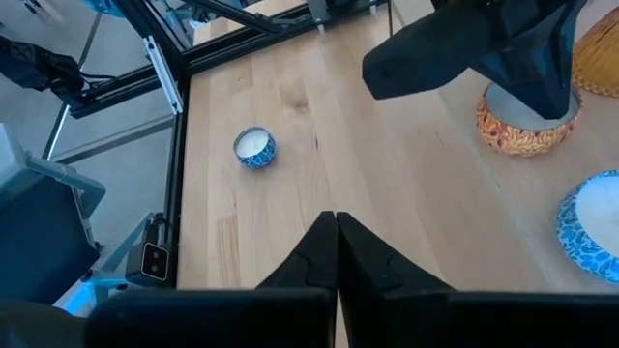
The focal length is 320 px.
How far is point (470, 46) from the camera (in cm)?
13.9
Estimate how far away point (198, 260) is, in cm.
43.4
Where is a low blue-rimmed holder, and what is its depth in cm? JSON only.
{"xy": [254, 143], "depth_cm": 47.3}
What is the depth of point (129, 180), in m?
1.78
